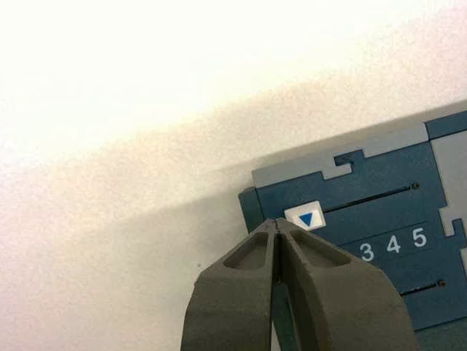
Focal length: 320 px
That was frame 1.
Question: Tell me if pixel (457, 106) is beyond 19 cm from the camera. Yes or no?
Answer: yes

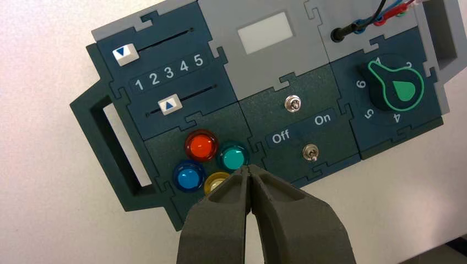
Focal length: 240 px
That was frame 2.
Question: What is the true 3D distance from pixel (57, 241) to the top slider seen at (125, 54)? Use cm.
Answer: 29 cm

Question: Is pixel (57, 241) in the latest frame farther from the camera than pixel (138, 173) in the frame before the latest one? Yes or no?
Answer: yes

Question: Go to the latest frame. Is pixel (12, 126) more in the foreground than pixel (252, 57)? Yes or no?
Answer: no

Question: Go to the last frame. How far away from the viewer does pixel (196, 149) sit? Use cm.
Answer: 23 cm

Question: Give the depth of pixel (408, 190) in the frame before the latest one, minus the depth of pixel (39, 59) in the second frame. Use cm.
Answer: -12 cm

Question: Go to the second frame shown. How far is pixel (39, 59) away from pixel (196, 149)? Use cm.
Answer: 24 cm

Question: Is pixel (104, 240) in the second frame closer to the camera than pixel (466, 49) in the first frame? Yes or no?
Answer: no

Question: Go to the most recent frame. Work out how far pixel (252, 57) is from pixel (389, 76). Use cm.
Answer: 13 cm

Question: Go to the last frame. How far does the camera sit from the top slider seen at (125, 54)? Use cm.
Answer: 20 cm

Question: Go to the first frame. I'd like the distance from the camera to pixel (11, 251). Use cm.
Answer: 28 cm

